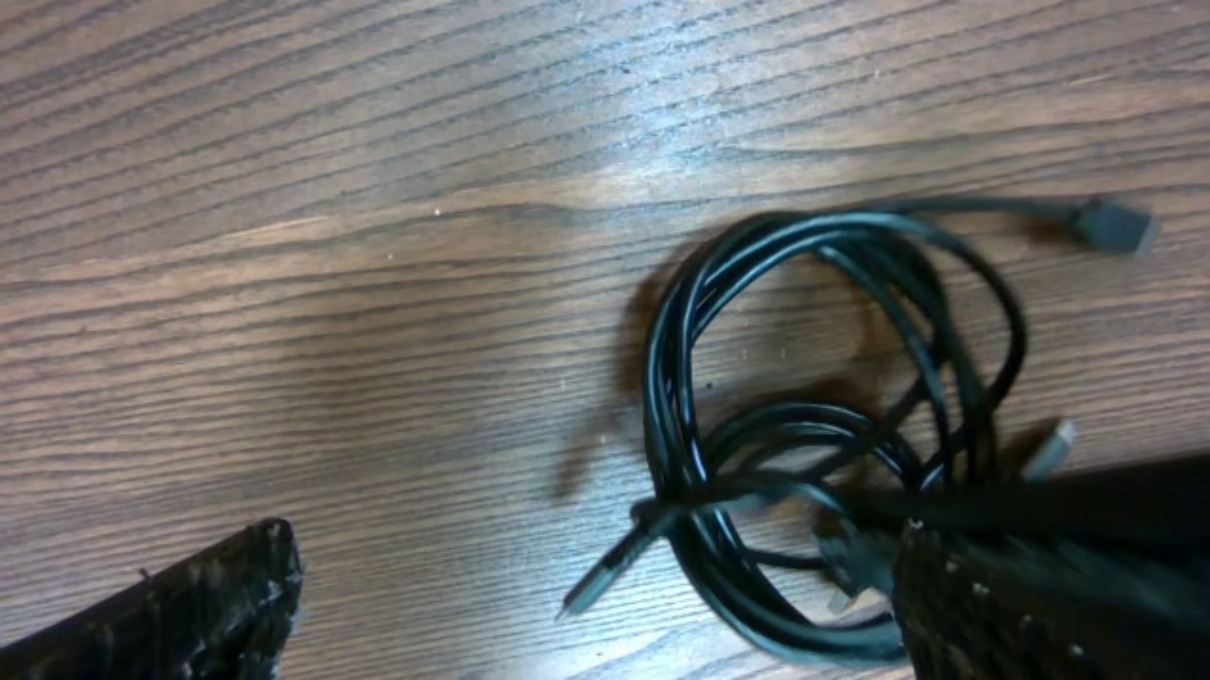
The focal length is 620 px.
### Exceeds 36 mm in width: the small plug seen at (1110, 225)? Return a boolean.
False

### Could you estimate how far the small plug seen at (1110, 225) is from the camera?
200 mm.

